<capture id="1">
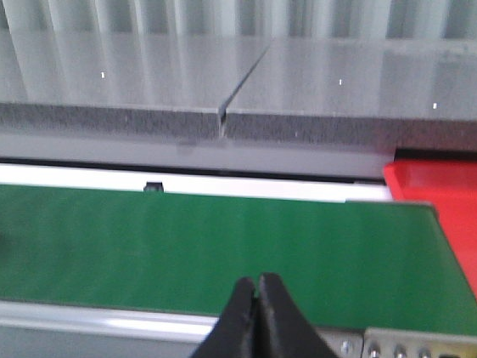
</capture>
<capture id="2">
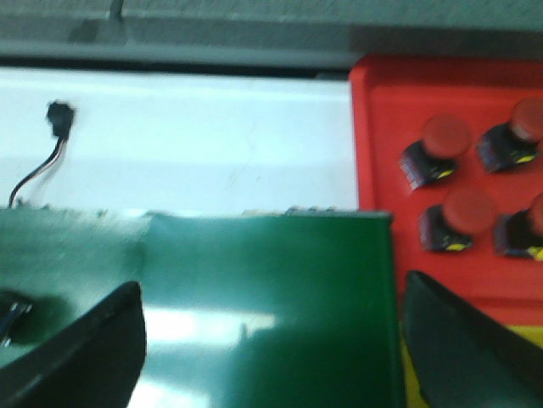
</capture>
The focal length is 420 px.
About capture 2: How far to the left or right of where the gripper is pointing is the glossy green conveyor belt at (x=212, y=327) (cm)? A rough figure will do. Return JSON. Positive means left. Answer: {"left_cm": 4}
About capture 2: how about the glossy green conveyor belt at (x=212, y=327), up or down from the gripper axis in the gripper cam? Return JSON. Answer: {"estimate": "down"}
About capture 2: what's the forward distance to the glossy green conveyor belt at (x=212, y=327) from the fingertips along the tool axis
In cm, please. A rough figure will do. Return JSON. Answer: {"estimate_cm": 14}
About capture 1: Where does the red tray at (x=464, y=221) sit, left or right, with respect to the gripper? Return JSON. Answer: {"estimate": "right"}
